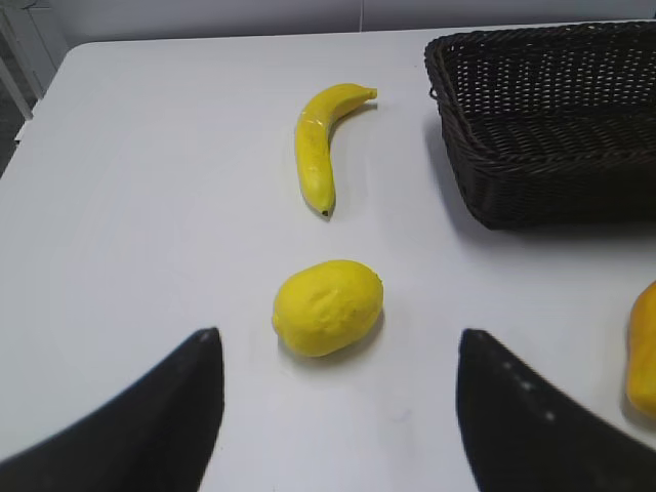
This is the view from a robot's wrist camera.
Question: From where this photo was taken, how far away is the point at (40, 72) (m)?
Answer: The point at (40, 72) sits about 0.732 metres away.

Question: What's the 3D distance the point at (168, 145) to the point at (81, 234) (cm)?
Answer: About 13.3 centimetres apart.

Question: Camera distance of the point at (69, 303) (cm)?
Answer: I'd say 41.2 centimetres.

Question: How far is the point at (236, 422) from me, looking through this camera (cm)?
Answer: Roughly 34.8 centimetres.

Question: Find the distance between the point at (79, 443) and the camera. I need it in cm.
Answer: Close to 7.2 centimetres.

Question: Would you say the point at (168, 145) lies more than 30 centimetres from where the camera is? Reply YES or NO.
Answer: YES.

